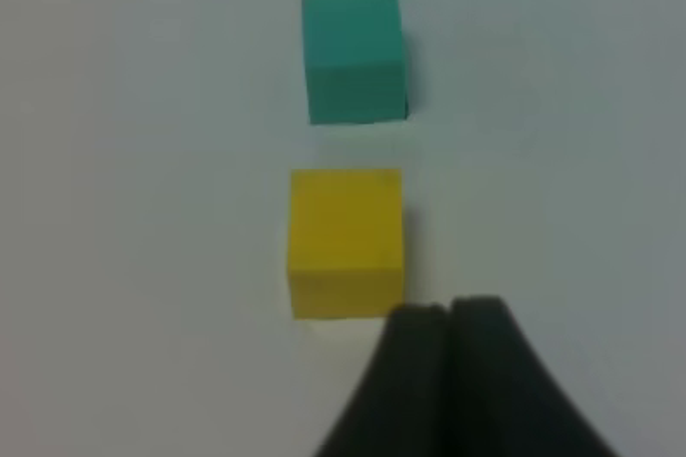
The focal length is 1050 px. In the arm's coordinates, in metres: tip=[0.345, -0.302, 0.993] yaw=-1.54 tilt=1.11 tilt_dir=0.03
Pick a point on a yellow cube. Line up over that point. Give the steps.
Yellow cube: pixel (345, 249)
Going straight down, the gripper lands: below the image
Offset right in the image ≈ -0.014 m
Offset up in the image ≈ 0.138 m
Image right, in the arm's axes = (cos(yaw), sin(yaw)) = (cos(-1.54), sin(-1.54)) = (0.031, -1.000)
Image up, in the arm's axes = (-sin(yaw), cos(yaw)) = (1.000, 0.031)
Move = offset right * image right + offset up * image up = -0.014 * (0.031, -1.000) + 0.138 * (1.000, 0.031) = (0.138, 0.018) m
Target = tip + move = (0.345, -0.302) + (0.138, 0.018) = (0.483, -0.284) m
Distance to move = sqrt(0.138^2 + 0.018^2) = 0.139 m
Lined up before the move (within 0.02 m)? 0.139 >= 0.02, so no
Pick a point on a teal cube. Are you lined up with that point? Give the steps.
Teal cube: pixel (354, 42)
Going straight down, the gripper lands: below the image
Offset right in the image ≈ -0.012 m
Offset up in the image ≈ 0.231 m
Image right, in the arm's axes = (cos(yaw), sin(yaw)) = (cos(-1.54), sin(-1.54)) = (0.031, -1.000)
Image up, in the arm's axes = (-sin(yaw), cos(yaw)) = (1.000, 0.031)
Move = offset right * image right + offset up * image up = -0.012 * (0.031, -1.000) + 0.231 * (1.000, 0.031) = (0.231, 0.019) m
Target = tip + move = (0.345, -0.302) + (0.231, 0.019) = (0.576, -0.283) m
Distance to move = sqrt(0.231^2 + 0.019^2) = 0.232 m
Lined up (within 0.02 m)? 0.232 >= 0.02, so no
